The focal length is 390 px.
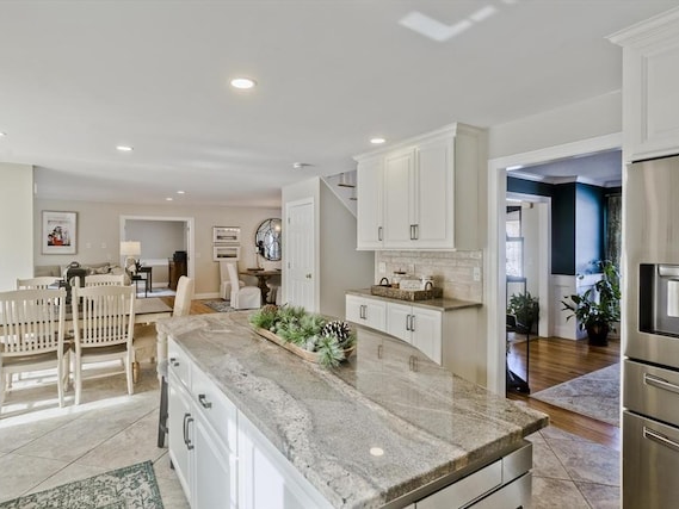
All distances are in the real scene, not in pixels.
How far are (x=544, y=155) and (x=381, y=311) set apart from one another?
6.32ft

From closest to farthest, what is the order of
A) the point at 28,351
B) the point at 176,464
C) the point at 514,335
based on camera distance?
the point at 176,464 → the point at 28,351 → the point at 514,335

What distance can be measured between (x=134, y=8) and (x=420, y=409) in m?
1.91

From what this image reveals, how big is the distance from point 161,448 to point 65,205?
8.00 metres

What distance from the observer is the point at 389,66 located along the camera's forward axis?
2.20 meters

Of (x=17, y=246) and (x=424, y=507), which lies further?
(x=17, y=246)

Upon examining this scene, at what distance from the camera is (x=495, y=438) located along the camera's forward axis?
0.98 metres

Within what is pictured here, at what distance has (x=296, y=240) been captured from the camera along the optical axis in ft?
20.0

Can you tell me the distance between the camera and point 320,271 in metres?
5.63

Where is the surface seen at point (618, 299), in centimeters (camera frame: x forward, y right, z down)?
(541, 376, 61)

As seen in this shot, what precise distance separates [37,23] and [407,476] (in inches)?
90.2

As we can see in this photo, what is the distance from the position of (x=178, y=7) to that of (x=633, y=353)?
252 centimetres

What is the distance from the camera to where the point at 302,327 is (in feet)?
5.79

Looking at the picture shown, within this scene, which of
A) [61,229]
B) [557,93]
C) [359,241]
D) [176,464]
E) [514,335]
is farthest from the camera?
[61,229]

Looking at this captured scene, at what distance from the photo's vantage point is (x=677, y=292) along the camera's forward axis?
5.60 ft

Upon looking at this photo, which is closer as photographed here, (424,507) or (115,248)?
(424,507)

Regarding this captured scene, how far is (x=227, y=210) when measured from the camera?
10.1 meters

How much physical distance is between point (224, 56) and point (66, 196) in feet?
25.2

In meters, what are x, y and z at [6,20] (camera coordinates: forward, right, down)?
(1.67, -1.48, -1.04)

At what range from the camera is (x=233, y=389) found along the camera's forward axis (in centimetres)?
128

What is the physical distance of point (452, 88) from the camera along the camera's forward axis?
254 cm

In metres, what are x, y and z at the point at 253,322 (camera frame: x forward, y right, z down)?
(2.05, -0.46, 0.36)

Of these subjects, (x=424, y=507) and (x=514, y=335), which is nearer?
(x=424, y=507)
